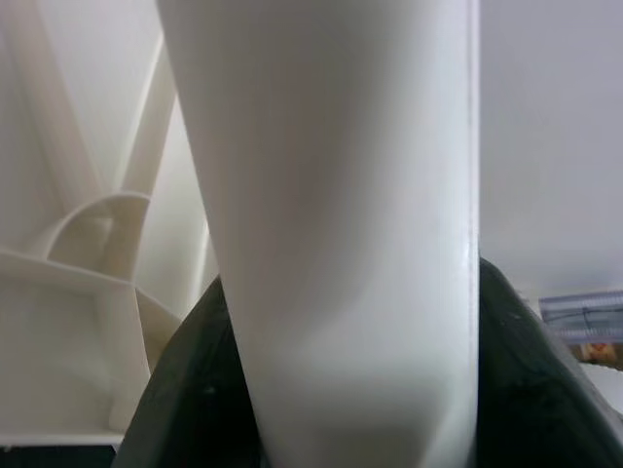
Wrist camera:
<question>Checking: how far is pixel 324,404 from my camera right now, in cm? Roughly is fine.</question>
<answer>around 6 cm</answer>
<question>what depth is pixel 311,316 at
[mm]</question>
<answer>around 56 mm</answer>
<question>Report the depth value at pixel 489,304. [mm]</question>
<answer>around 65 mm</answer>
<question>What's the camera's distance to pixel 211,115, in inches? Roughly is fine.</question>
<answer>around 2 in</answer>
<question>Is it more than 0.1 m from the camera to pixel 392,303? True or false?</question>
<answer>false</answer>
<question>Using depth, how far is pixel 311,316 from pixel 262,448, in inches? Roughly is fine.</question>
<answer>around 1 in</answer>
